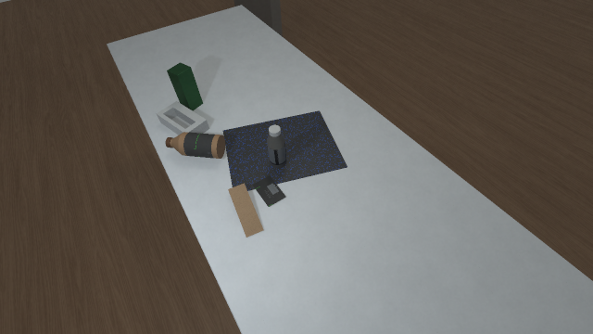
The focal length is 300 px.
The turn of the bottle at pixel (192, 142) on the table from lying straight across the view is 8°.
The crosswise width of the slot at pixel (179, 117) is 4.0 cm.
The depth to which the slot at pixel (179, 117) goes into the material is 3.6 cm.
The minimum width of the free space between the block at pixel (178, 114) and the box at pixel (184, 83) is 1.3 cm.
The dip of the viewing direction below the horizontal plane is 51°.
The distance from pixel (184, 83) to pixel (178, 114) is 10.5 cm.
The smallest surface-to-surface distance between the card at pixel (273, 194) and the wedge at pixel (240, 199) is 2.0 cm.
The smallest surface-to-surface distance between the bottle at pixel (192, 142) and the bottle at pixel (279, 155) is 14.0 cm.
